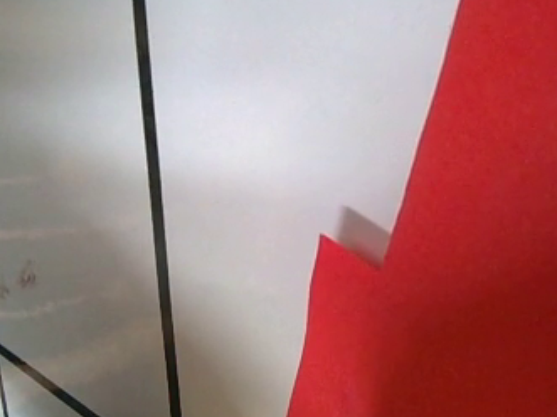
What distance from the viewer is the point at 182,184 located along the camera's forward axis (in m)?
0.115

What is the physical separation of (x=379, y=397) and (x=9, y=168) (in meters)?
0.121

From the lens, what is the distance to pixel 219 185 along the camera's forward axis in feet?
0.353

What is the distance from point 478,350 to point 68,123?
0.101 metres

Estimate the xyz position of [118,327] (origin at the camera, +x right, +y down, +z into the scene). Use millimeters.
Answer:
(-34, 25, 144)

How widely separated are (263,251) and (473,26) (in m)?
0.048

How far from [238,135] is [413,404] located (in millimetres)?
47

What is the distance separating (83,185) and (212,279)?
44 millimetres

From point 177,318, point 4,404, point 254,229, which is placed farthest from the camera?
point 4,404

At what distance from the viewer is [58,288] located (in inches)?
6.47

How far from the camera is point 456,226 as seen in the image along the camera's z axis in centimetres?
7.2

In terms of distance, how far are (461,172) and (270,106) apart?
0.034m

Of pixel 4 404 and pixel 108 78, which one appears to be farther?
pixel 4 404

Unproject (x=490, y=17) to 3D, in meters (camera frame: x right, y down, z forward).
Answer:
(0.021, -0.019, 0.066)

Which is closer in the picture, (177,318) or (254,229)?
(254,229)

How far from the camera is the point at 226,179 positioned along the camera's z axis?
10.6 cm

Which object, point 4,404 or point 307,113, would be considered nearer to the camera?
point 307,113

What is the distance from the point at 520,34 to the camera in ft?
0.208

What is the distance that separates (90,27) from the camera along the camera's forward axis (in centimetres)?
12.8

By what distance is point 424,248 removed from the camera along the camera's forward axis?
2.98 inches

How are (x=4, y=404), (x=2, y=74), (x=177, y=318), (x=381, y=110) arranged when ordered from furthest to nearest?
(x=4, y=404) → (x=2, y=74) → (x=177, y=318) → (x=381, y=110)

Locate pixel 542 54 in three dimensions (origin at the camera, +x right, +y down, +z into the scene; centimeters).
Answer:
(2.5, -1.5, 6.2)

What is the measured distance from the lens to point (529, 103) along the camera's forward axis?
0.208 ft
